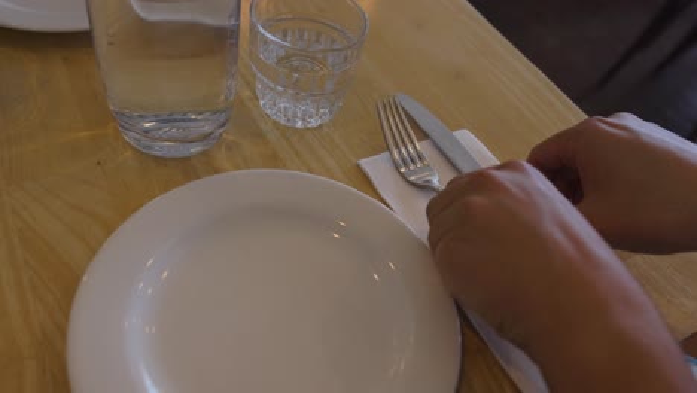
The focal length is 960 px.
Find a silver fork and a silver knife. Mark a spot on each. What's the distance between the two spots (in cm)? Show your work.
Silver fork: pixel (405, 146), depth ≈ 69.7 cm
Silver knife: pixel (440, 134), depth ≈ 70.7 cm
Gap in the image plane ≈ 2.7 cm
Depth gap = 70.7 − 69.7 = 1.0 cm
Total distance = √(gap in the image plane² + depth gap²) = √(2.7² + 1.0²) = 2.9 cm
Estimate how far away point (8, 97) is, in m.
0.673
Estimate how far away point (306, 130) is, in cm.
70.3
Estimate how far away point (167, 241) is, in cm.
58.4
